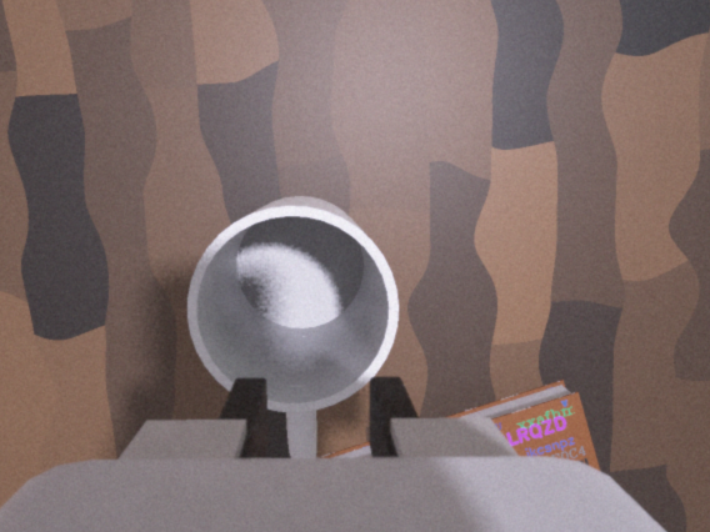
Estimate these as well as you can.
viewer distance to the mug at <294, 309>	27.7 centimeters
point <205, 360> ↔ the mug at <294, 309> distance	9.8 centimeters
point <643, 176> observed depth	28.3 centimeters
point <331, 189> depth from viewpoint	27.3 centimeters
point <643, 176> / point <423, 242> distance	10.8 centimeters
